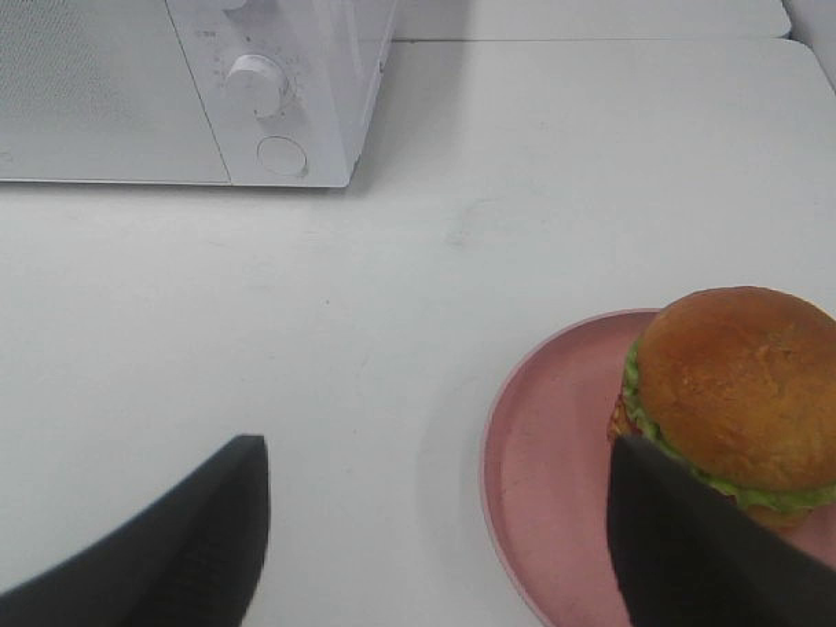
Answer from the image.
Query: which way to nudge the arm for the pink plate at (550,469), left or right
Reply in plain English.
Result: Aligning the TCP with the pink plate requires a shift to the right.
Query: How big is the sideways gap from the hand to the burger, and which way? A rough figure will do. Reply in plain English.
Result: The lateral offset of the burger from the gripper fingertips is 13 centimetres right.
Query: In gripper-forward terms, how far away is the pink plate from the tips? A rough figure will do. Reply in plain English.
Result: The gripper's remaining advance to be level with the pink plate is 22 centimetres.
